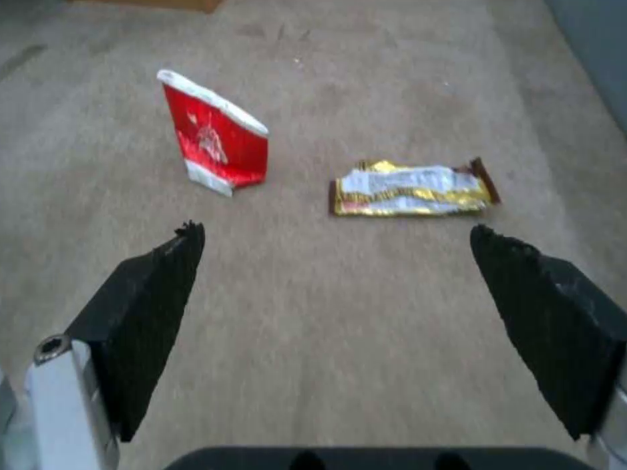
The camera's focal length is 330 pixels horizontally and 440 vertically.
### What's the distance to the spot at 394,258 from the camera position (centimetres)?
about 36.5 centimetres

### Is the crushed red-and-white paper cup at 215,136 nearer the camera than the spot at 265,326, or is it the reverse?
the spot at 265,326

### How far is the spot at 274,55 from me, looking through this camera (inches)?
about 25.6 inches

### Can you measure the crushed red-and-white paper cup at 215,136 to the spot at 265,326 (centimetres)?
about 19.5 centimetres

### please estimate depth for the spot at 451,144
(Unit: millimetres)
about 484 millimetres

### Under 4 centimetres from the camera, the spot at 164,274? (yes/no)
no

